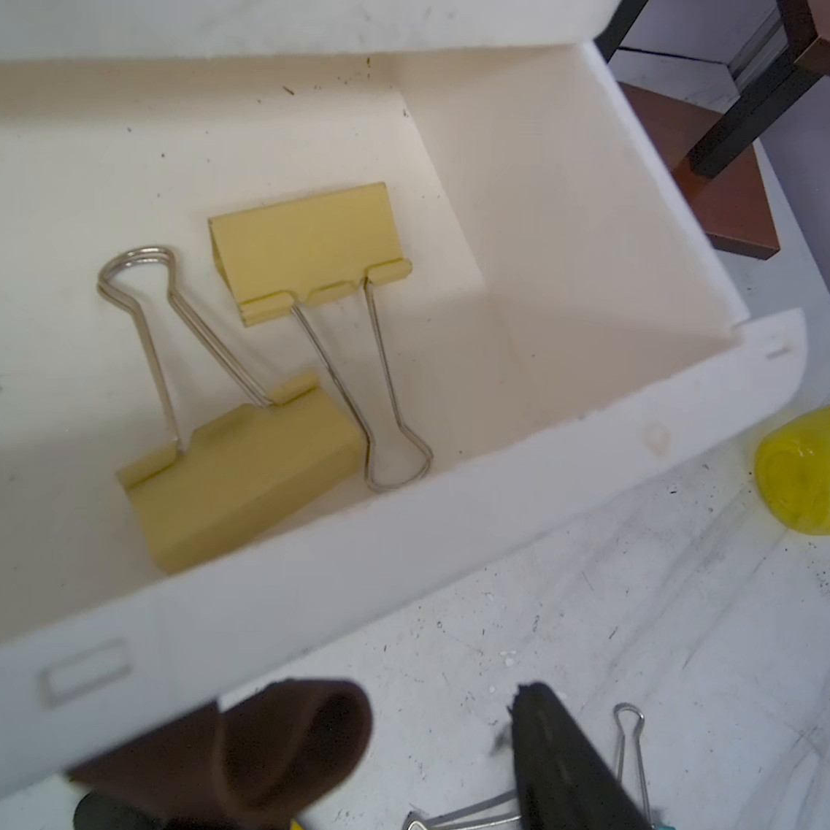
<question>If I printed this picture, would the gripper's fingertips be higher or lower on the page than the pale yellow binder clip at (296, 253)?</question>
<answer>lower</answer>
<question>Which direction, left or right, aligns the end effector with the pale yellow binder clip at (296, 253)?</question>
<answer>left</answer>
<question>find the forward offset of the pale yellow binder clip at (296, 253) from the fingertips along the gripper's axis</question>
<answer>7.8 centimetres</answer>
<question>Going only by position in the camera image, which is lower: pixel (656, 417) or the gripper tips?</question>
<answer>the gripper tips</answer>
